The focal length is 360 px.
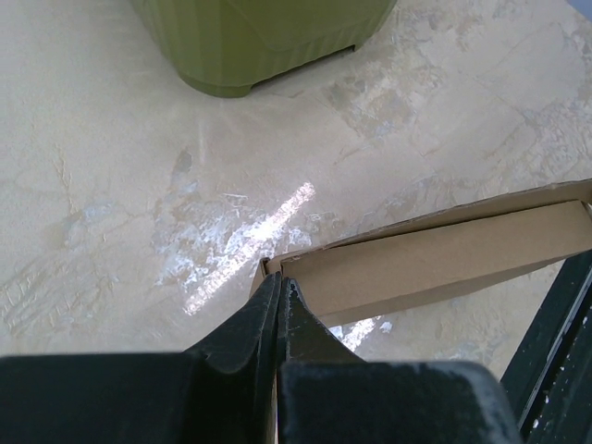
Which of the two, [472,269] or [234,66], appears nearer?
[472,269]

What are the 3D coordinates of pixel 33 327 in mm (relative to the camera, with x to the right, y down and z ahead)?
(-189, 72, 251)

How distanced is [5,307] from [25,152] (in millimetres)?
122

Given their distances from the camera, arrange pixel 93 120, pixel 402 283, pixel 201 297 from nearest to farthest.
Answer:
pixel 402 283 → pixel 201 297 → pixel 93 120

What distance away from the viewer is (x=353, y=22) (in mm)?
312

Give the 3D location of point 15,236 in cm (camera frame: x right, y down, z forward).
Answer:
(-21.4, 0.8, 26.5)

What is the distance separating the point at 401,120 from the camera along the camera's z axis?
0.37m

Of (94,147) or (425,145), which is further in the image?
(425,145)

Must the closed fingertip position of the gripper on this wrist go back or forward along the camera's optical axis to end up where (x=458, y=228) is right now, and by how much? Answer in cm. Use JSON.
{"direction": "forward", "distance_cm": 4.9}

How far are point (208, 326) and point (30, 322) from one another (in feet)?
0.40

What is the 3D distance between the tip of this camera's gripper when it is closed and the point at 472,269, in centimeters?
10.7

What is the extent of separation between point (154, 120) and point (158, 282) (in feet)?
0.47

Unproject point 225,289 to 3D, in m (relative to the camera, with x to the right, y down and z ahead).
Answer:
(-0.061, 0.051, 0.285)

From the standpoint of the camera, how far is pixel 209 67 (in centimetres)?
28.7

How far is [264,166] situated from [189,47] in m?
0.11

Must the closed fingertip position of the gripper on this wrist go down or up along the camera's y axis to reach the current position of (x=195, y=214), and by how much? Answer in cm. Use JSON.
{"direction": "up", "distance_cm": 3.3}

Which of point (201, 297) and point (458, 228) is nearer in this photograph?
point (458, 228)

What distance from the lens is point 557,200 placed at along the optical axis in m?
0.22

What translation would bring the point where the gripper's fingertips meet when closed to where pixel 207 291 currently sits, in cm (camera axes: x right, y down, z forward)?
(-6.6, 2.8, 13.4)

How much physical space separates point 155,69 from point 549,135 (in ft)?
1.41

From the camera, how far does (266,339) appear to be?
0.276 ft

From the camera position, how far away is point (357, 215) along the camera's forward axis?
0.33 meters

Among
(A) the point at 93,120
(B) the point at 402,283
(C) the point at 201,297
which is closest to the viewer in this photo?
(B) the point at 402,283

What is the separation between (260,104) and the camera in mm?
342

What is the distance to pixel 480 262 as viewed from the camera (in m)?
0.19

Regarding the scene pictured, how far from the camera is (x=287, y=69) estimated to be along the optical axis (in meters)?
0.33

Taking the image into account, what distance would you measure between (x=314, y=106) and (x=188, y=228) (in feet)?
0.56
